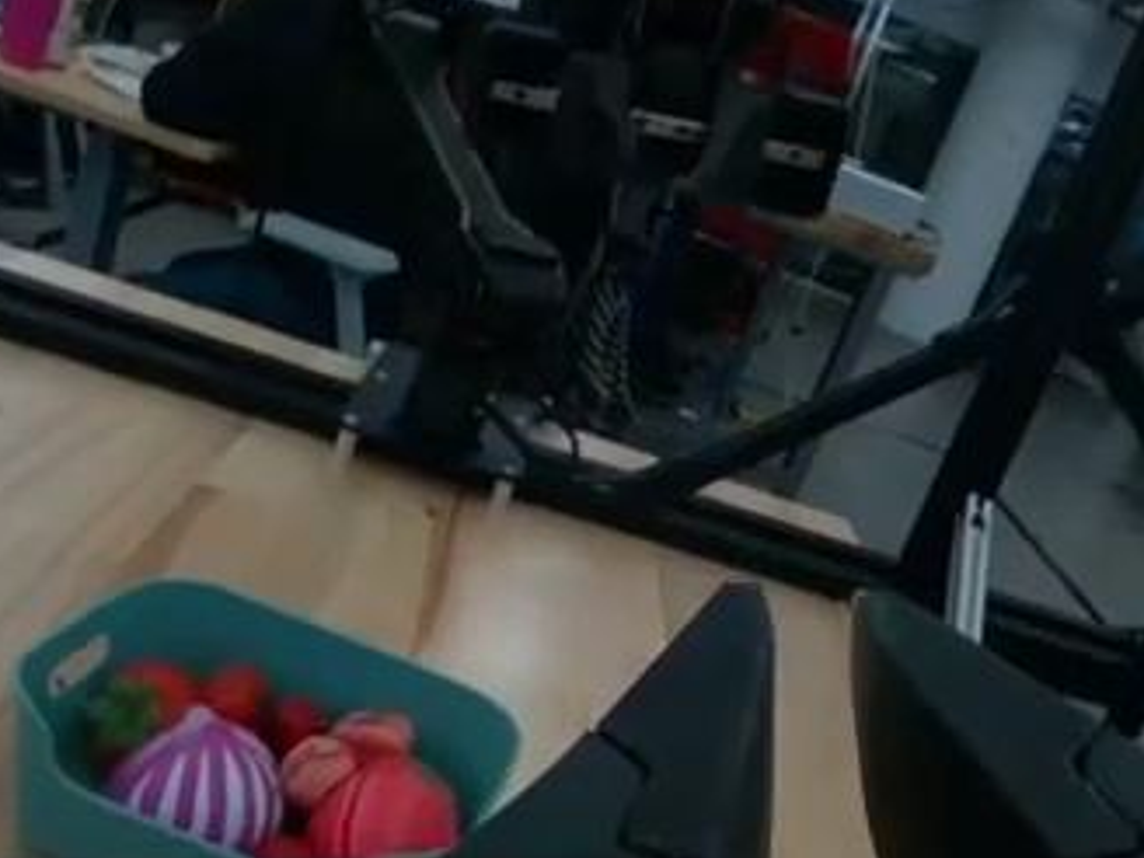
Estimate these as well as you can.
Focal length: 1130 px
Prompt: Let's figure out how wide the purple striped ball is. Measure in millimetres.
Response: The purple striped ball: about 47 mm.

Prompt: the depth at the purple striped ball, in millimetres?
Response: 363 mm from the camera.

